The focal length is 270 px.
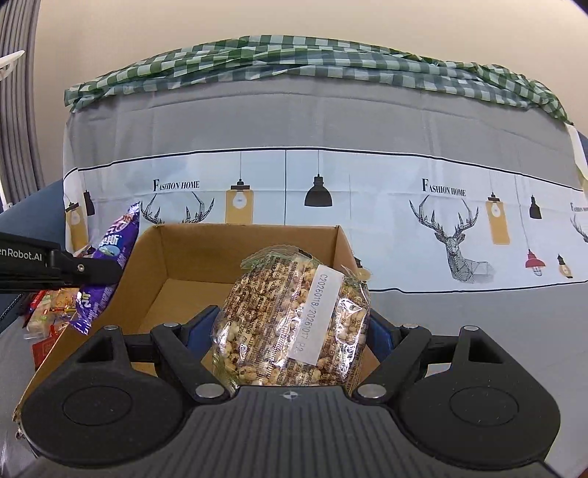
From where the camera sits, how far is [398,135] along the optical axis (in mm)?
545

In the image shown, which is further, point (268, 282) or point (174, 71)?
point (174, 71)

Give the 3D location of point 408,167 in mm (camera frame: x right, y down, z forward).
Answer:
(256, -173, 548)

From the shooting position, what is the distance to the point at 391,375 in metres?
0.063

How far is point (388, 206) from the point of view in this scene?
548mm

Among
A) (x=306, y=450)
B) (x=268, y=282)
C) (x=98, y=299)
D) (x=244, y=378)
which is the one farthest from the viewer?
(x=98, y=299)

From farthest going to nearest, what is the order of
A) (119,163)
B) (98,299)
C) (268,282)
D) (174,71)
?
(119,163) → (174,71) → (98,299) → (268,282)

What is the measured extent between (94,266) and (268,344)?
133 mm

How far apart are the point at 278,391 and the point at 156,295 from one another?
0.374m

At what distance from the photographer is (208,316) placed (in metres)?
0.114

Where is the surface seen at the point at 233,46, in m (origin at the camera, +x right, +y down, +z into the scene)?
(-0.157, -0.542, 0.590)

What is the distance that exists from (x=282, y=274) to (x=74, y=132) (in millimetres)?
733

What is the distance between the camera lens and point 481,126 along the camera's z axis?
0.537m

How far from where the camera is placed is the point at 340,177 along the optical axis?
0.556 m

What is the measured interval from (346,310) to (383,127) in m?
0.550

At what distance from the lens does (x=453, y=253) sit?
1.669 ft

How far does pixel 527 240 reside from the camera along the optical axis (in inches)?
19.85

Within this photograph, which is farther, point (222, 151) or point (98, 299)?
point (222, 151)

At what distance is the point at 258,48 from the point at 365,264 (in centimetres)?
53.6

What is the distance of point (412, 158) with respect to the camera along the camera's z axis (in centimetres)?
54.7

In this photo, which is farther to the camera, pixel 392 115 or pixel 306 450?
pixel 392 115

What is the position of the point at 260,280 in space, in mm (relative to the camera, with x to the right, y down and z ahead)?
(-14, 15, 122)

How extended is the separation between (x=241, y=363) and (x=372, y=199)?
511 millimetres
